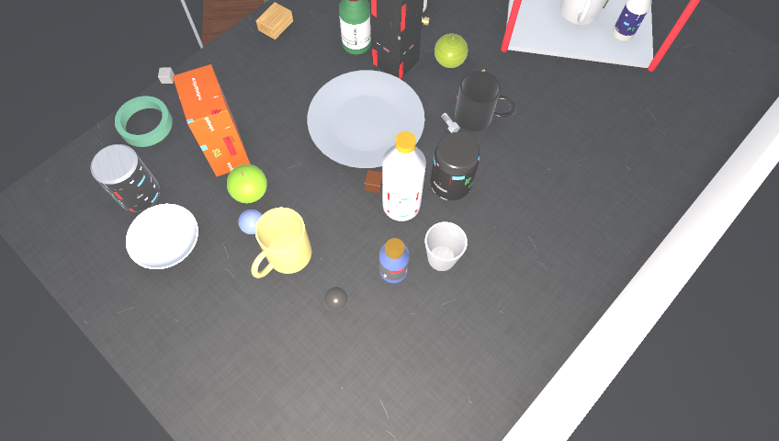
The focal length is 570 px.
Question: Which of the two, the bottle at 393,261 or the block at 275,20, is further from the camera?
Answer: The block, it's more distant.

Question: Between the bottle at 393,261 and the surface at 132,25, what's the distance in cm?
Answer: roughly 190.5 cm

Question: Taking the box at 210,118 as the closer one, how much farther is the surface at 418,118 in cm?
Answer: By about 17.8 cm.

Question: Can you tell how far the surface at 185,127 is from the camera in cm?
Answer: Close to 107.4 cm.

Question: In this image, is the jar at 455,165 over 52 cm away from the camera? True or false?
Answer: True.

Question: Could you estimate how far the surface at 560,29 is from the camera in cm?
Answer: Roughly 116.7 cm.

